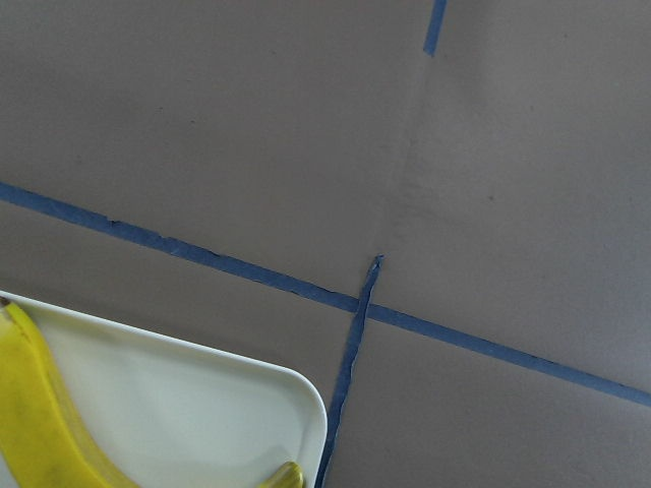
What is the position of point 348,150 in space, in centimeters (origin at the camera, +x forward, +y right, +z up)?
(33.3, 1.6, 6.8)

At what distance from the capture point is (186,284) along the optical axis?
0.286 meters

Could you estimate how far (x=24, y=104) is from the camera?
28.0 centimetres

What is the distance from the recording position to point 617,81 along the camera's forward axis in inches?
16.54

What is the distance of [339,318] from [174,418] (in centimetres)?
11.5

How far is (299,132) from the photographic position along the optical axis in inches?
12.82

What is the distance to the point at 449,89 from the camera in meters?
0.367

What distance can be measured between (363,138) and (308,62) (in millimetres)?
67

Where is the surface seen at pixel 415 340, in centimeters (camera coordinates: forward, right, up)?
(32.1, 6.1, -6.3)

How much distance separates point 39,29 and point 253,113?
0.139 metres

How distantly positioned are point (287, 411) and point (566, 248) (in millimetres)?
247

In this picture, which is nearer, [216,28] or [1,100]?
[1,100]

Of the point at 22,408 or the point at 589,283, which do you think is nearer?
the point at 22,408

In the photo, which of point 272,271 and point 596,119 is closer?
point 272,271

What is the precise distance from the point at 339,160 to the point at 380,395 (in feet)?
0.529

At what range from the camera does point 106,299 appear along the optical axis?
10.70 inches

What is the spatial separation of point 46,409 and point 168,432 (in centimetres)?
6.8

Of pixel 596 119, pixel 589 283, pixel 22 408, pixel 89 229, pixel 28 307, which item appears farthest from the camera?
pixel 596 119

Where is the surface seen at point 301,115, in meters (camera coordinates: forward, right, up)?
(0.328, -0.017, 0.091)

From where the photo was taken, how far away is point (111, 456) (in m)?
0.257

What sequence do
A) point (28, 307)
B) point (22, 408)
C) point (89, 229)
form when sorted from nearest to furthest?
point (22, 408) → point (28, 307) → point (89, 229)

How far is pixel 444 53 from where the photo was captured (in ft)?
1.222

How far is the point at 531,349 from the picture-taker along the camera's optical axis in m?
0.345
